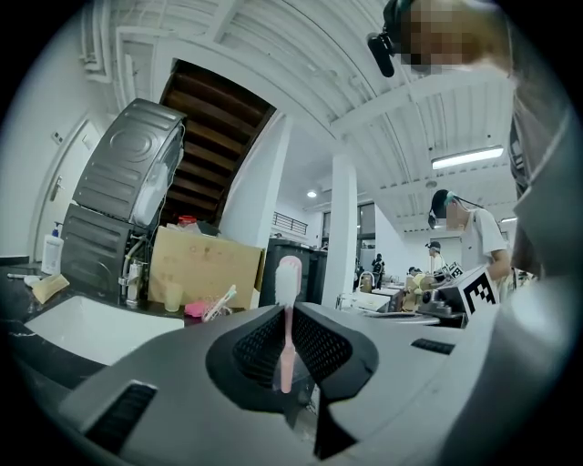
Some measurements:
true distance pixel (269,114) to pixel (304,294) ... 2.1 m.
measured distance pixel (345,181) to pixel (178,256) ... 1.7 m.
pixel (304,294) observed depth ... 1.4 m.
